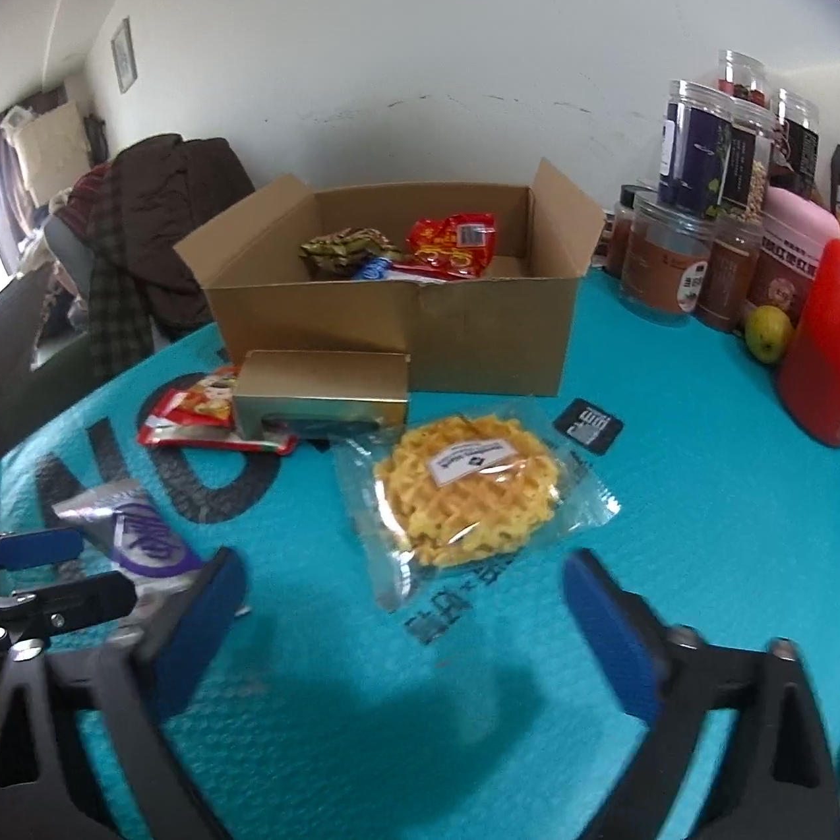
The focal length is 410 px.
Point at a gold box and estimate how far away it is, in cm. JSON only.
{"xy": [322, 392], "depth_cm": 21.6}
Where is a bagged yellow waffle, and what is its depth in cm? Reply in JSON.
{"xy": [470, 488], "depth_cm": 18.0}
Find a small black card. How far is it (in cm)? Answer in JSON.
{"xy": [589, 425], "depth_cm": 24.0}
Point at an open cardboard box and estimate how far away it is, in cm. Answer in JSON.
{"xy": [401, 313], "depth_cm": 22.2}
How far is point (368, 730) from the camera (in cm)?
13.5
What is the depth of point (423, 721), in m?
0.137
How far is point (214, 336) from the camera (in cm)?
35.0
